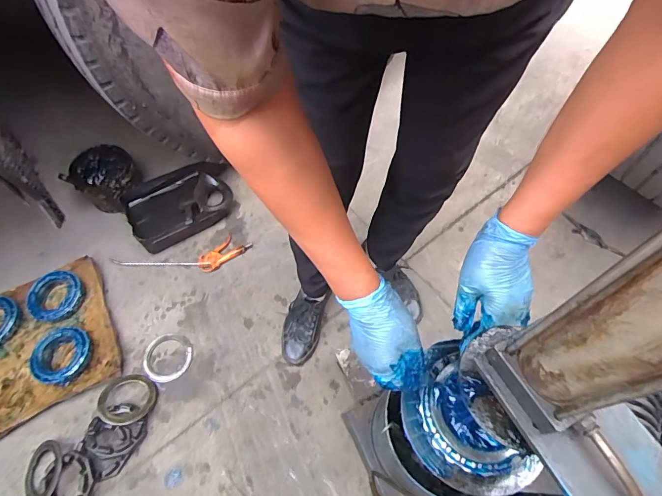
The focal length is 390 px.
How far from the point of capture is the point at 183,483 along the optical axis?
85.0cm

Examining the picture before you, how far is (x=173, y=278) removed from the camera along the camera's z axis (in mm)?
1093

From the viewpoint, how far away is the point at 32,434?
0.90 meters

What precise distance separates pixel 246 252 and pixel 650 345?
103.2 centimetres

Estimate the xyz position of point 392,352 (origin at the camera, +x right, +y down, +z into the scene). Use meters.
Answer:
(0.066, 0.113, 0.418)

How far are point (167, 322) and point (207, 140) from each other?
0.51m

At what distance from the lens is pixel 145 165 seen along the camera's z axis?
1.34 m

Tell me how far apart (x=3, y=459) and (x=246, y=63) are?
1.10 m

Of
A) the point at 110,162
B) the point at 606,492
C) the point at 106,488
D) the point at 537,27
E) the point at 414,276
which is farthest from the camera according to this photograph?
the point at 110,162

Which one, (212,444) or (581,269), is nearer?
(212,444)

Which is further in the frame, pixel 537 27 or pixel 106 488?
pixel 106 488

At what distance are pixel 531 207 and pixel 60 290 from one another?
119.2cm

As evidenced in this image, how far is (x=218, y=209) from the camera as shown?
1.15m

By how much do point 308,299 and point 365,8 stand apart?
2.491 ft

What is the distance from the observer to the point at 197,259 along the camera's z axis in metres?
1.12

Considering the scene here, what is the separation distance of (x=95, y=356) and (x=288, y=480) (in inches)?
22.45

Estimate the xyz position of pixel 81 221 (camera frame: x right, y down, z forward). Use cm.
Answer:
(-80.3, -8.5, 124.2)

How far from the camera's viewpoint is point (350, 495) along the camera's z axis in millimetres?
830

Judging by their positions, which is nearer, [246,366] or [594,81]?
[594,81]

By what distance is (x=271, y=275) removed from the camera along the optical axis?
3.633ft

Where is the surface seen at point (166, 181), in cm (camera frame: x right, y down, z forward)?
(-52.3, -21.1, 122.6)

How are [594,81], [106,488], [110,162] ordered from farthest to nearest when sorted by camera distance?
[110,162], [106,488], [594,81]

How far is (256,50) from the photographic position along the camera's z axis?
10.29 inches
